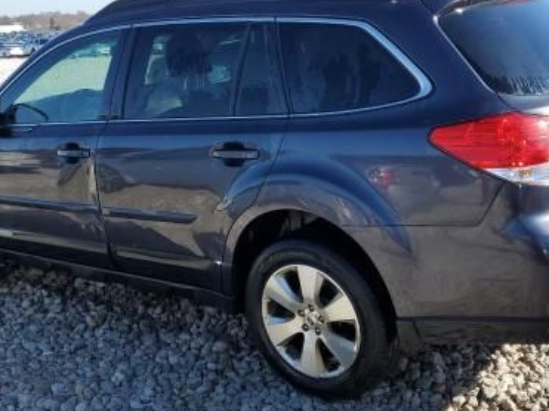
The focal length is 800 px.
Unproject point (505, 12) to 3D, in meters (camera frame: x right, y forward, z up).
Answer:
(0.98, 3.40, 0.82)

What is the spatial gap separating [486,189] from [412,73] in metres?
0.56

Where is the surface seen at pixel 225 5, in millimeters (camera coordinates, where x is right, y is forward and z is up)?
(-233, 3821, 957)

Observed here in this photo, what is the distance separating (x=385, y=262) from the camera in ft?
10.4

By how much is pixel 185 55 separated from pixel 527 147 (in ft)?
5.95

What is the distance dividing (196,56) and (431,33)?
1.28 meters

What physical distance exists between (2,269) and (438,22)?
3.62 m

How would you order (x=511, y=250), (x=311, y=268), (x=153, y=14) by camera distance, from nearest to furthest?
(x=511, y=250) < (x=311, y=268) < (x=153, y=14)

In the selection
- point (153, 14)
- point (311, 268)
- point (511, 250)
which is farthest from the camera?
point (153, 14)

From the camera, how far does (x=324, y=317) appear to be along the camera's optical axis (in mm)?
3450

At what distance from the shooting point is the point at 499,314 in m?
3.03

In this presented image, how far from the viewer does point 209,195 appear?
3690 mm

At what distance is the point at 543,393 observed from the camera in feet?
11.5

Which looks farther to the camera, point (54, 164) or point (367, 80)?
point (54, 164)

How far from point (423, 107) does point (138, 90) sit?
1.67 metres

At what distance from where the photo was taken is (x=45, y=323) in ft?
15.2

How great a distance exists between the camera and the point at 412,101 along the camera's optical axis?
308 cm

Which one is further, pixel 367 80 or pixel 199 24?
pixel 199 24

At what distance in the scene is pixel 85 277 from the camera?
4478 millimetres

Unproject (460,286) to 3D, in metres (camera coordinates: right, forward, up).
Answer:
(0.71, 3.04, -0.31)

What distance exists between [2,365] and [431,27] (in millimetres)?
2747

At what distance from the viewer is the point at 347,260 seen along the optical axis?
3323 mm

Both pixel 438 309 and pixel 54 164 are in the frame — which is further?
pixel 54 164
